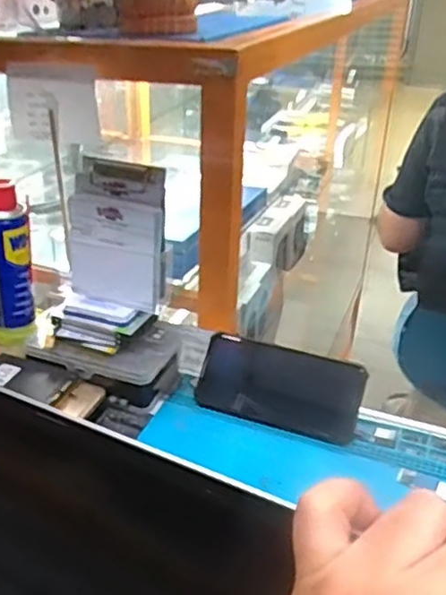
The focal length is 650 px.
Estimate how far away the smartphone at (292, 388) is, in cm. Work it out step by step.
Edges: (201, 370), (359, 407)
Physical size parallel to the image plane ≈ 16.4 cm
Size in the image = √((359 − 201)² + (407 − 370)²) = 162 px
Distance = focal length × physical size / size in the image = 650 × 16.4 / 162 = 65.8 cm
